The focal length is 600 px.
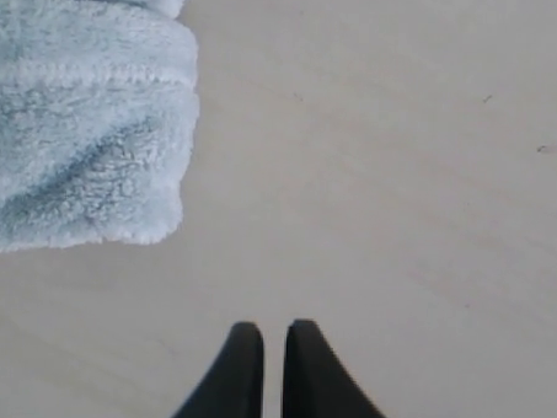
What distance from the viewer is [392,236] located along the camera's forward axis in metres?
0.219

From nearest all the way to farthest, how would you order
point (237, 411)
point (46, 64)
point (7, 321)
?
point (237, 411), point (46, 64), point (7, 321)

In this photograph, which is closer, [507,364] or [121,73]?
[121,73]

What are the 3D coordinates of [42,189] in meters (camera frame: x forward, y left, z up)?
(0.161, 0.062, 0.005)

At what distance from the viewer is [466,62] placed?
0.682ft

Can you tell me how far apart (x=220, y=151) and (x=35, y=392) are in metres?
0.131

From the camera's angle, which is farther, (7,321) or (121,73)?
(7,321)

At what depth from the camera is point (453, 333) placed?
0.717ft

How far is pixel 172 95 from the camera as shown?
6.55 inches

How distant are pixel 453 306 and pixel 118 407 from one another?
0.140 m

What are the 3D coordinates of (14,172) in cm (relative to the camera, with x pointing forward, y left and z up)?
(15.9, 6.9, 0.9)

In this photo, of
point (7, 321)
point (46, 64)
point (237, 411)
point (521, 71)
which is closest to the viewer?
point (237, 411)

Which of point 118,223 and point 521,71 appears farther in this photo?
point 521,71

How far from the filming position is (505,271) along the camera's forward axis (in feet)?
0.696

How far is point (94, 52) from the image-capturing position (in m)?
0.155

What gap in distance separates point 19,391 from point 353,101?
0.605 feet

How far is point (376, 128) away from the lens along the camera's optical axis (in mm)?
217

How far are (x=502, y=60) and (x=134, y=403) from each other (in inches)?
7.53

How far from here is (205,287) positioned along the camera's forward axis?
23.6 cm

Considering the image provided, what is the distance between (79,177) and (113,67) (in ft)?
0.099

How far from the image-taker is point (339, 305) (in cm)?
22.6

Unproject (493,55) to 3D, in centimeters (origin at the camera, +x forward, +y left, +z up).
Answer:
(20.6, -7.3, 5.2)
